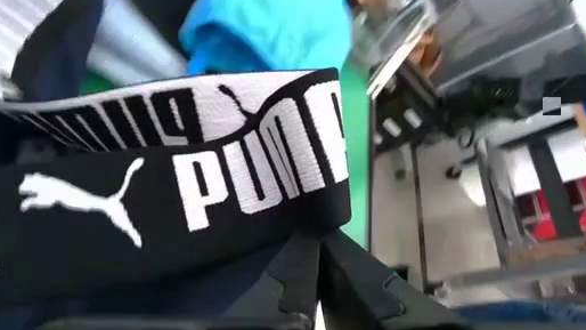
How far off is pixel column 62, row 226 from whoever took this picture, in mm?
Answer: ~111 mm
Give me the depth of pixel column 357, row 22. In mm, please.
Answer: ~541 mm
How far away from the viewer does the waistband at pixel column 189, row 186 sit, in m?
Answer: ~0.113 m
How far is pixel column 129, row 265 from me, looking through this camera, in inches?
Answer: ~4.5 in
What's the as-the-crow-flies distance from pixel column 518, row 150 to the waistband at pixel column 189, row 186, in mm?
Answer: ~3223 mm
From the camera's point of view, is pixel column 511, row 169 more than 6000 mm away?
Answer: no
